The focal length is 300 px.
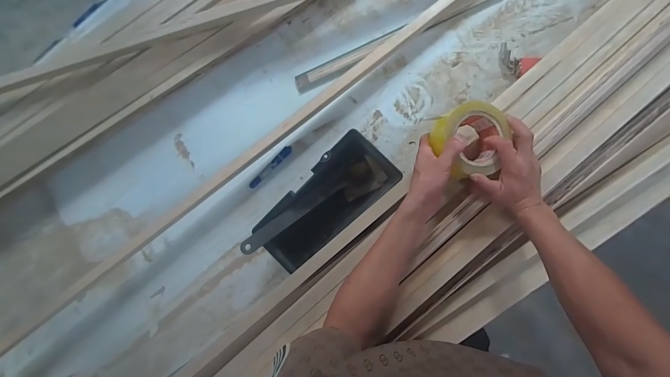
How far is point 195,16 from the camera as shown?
698 millimetres

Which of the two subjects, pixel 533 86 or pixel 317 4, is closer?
pixel 533 86

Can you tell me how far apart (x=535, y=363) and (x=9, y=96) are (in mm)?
1968

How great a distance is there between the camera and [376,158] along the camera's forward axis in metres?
0.61

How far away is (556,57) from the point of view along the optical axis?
53.7 cm

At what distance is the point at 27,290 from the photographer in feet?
2.62

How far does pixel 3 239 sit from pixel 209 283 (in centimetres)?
66.0

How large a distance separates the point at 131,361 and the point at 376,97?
35.24 inches

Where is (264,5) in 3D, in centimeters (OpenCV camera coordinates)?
(-16.4, -42.3, 68.5)

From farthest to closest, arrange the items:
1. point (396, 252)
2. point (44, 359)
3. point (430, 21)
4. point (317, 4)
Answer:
point (44, 359)
point (317, 4)
point (430, 21)
point (396, 252)

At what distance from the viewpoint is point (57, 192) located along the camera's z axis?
808 millimetres

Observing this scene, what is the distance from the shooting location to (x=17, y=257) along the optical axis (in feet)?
2.69

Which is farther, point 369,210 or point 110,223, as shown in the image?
point 110,223

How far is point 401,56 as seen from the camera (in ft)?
2.23

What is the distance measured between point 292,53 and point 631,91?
2.202 ft

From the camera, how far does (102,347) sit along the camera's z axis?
786 millimetres

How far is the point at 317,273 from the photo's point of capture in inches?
21.90

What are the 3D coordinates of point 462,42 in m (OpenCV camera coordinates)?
(0.286, -0.328, 0.663)

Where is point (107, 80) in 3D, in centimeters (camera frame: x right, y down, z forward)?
(-53.5, -25.5, 69.6)

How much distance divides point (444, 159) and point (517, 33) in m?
0.42

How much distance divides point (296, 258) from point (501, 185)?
1.362 ft

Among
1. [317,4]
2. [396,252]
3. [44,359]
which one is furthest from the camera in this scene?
[44,359]

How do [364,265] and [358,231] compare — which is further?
[358,231]
